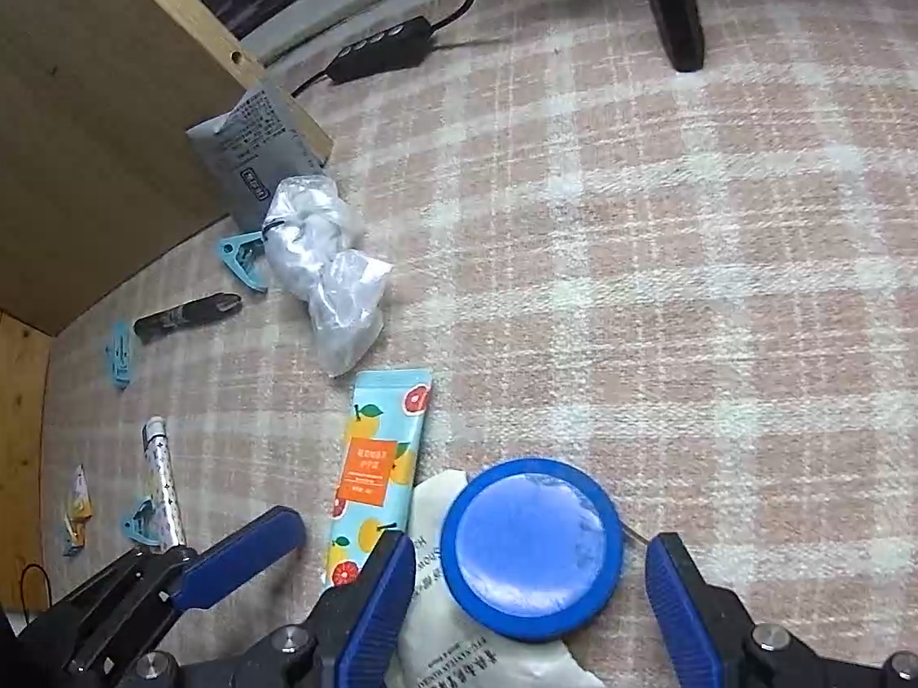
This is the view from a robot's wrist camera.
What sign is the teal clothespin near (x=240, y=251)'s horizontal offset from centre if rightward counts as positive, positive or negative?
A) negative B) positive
A)
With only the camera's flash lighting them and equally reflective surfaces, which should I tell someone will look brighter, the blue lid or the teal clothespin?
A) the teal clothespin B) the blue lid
B)
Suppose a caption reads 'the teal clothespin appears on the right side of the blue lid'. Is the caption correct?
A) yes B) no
B)
